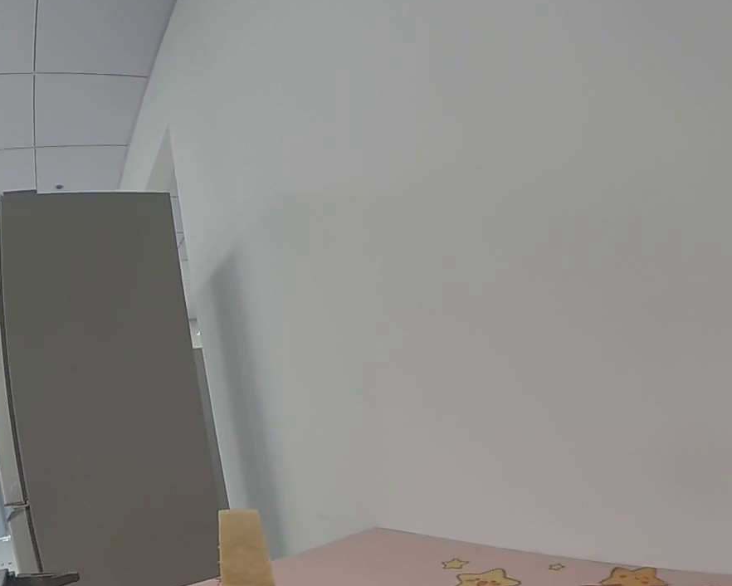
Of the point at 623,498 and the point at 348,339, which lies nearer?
the point at 623,498

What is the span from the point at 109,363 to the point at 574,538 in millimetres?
968

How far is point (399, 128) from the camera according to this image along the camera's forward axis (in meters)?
0.75

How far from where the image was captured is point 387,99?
0.77 meters

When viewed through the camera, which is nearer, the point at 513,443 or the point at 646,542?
the point at 646,542

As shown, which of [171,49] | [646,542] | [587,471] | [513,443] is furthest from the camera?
[171,49]

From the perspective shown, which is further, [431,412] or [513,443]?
[431,412]

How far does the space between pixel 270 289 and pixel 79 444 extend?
1.996ft

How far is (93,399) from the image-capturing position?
82.6 cm

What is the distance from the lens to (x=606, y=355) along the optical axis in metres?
0.49

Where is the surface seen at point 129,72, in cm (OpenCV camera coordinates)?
(-114.2, -123.5, 201.7)

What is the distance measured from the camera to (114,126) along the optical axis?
2314mm

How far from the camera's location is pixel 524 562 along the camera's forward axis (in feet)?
1.61

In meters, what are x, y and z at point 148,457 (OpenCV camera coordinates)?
(-0.495, 0.368, 0.854)

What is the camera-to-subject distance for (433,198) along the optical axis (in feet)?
2.30

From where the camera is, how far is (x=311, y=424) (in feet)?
3.13

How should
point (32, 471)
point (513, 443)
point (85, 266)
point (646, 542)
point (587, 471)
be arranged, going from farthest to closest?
point (85, 266) > point (32, 471) > point (513, 443) > point (587, 471) > point (646, 542)

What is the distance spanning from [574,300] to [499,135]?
243 millimetres

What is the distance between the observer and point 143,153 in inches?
86.41

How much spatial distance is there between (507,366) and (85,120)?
2.63 meters

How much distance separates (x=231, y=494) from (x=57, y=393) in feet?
2.56

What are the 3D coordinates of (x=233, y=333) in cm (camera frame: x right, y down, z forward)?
(-40.5, 11.6, 129.7)

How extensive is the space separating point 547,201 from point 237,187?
0.93 metres
